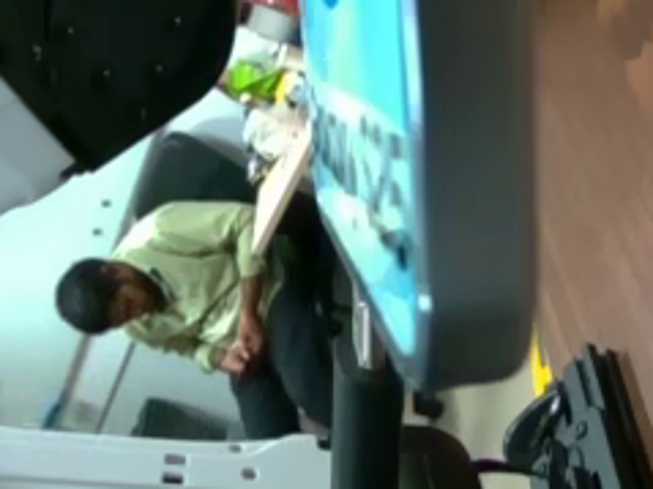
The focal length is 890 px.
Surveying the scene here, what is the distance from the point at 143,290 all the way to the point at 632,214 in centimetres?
168.3

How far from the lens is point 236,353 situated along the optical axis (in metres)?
2.151

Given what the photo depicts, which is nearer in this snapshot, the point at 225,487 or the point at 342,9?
the point at 342,9

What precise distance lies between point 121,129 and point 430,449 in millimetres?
212

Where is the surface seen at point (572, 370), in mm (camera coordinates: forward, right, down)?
(487, 137, 70)

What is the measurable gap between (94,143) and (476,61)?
204mm

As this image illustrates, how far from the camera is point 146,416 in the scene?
298.7 cm

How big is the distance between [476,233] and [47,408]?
322.3 cm

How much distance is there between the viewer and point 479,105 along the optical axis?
46mm

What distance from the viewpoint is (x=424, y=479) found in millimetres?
363

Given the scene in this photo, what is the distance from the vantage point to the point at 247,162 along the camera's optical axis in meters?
2.390

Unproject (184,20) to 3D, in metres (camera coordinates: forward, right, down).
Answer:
(0.222, -0.035, -0.056)

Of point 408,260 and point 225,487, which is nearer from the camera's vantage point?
point 408,260

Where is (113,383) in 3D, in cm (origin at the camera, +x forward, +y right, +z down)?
(297.8, -70.5, 46.3)

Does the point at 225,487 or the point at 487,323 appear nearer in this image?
the point at 487,323

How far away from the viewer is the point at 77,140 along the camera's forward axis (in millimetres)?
237

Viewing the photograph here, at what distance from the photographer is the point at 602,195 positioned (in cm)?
56.2

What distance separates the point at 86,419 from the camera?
10.086ft

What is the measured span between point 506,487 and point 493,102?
0.473 meters

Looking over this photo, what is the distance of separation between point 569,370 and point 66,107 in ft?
1.132

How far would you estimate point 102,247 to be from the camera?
2.747 m
